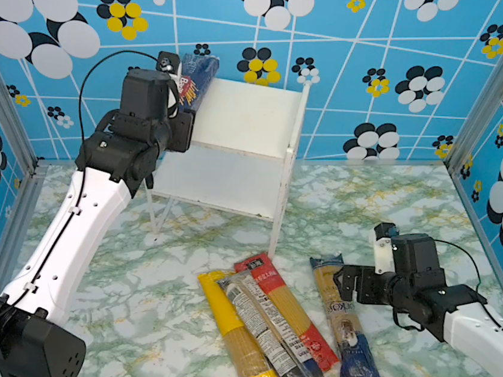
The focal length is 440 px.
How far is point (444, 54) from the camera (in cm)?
101.2
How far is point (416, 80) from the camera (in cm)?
106.7
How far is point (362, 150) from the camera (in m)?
1.24
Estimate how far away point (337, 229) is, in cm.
108.8
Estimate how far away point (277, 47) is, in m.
1.01
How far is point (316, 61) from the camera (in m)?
1.04
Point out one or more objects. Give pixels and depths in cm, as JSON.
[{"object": "red spaghetti bag", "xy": [258, 267], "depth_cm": 98.4}]
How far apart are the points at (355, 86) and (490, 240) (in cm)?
51.1
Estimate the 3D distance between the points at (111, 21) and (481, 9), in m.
0.78
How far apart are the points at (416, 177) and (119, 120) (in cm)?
90.9
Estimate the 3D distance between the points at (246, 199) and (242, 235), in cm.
17.2
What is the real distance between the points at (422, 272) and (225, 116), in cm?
44.0
